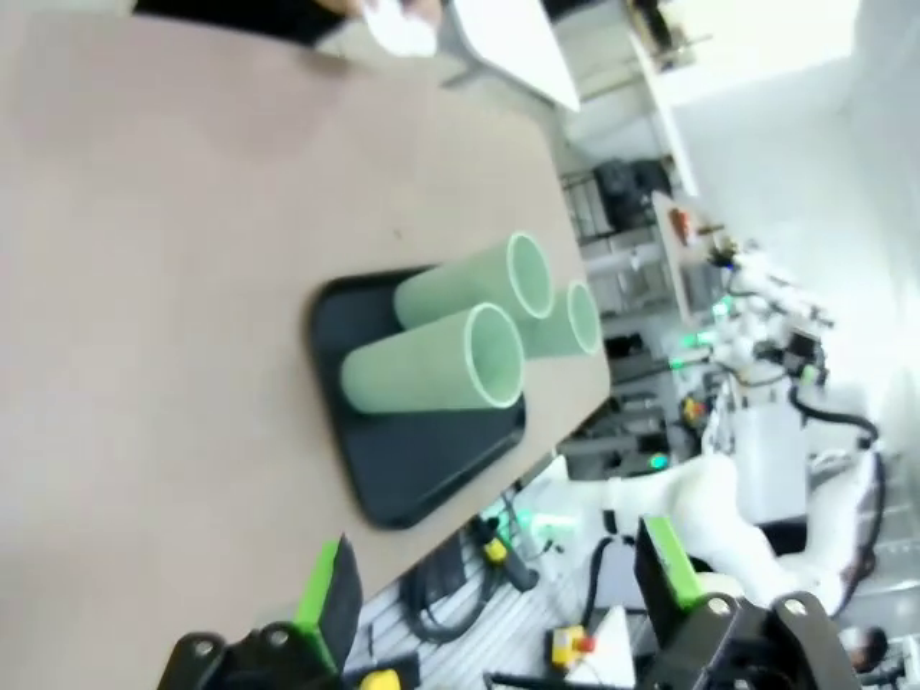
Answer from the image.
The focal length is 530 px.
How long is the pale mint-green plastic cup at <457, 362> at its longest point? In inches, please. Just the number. 6.7
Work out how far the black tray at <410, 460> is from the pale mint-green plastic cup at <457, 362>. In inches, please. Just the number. 7.7
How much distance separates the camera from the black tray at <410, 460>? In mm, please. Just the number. 561
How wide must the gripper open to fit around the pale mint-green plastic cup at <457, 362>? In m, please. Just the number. 0.074
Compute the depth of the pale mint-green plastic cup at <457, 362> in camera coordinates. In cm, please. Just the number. 40.8
